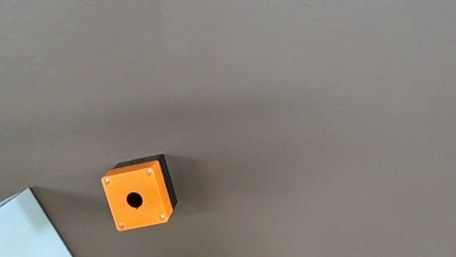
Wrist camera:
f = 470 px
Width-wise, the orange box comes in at 86 mm.
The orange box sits 611 mm from the camera.
